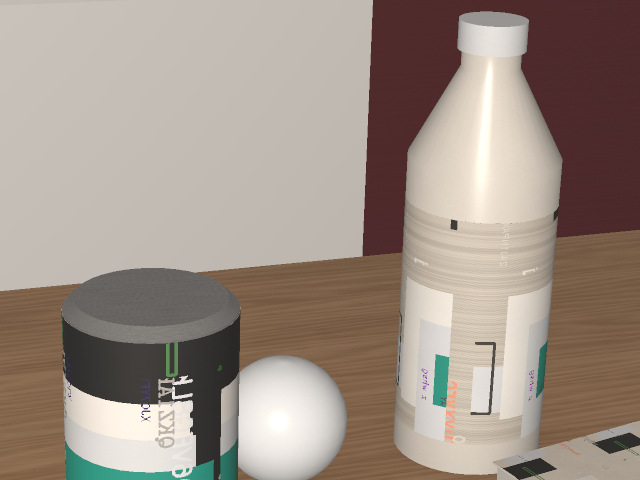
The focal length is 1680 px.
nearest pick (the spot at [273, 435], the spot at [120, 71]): the spot at [273, 435]
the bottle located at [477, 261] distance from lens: 72.5 centimeters
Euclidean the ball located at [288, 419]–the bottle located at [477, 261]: 10.6 centimeters
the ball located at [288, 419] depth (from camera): 71.4 centimeters
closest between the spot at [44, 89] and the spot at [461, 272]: the spot at [461, 272]
